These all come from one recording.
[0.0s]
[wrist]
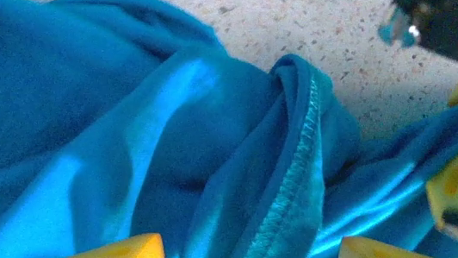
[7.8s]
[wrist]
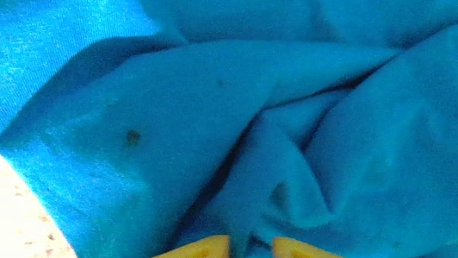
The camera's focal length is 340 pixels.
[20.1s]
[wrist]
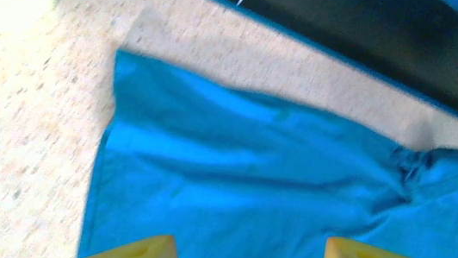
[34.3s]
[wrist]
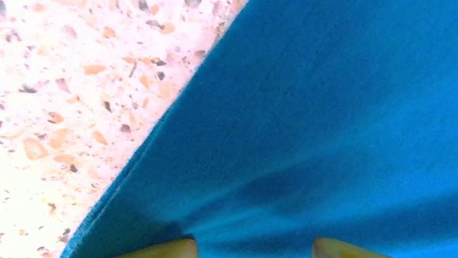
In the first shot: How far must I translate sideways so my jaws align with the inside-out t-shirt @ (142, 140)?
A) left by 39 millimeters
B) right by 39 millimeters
A
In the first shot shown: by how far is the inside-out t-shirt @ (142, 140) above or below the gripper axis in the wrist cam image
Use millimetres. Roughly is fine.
up by 15 millimeters
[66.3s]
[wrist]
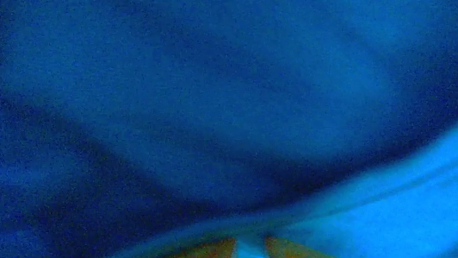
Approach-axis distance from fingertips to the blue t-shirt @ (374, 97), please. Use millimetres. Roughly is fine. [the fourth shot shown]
13 millimeters
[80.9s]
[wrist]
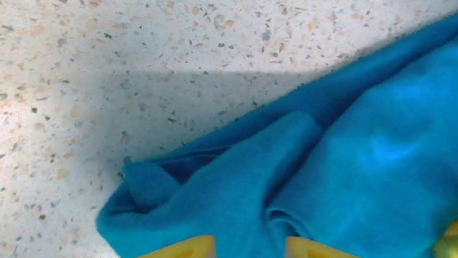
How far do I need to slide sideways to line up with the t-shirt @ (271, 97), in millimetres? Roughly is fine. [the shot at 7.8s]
right by 8 millimeters
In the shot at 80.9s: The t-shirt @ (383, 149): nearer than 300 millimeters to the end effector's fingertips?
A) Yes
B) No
A
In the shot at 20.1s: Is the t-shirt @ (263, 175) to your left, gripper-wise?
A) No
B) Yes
A
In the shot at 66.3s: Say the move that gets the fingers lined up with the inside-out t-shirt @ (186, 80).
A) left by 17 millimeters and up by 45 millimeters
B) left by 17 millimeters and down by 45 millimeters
A
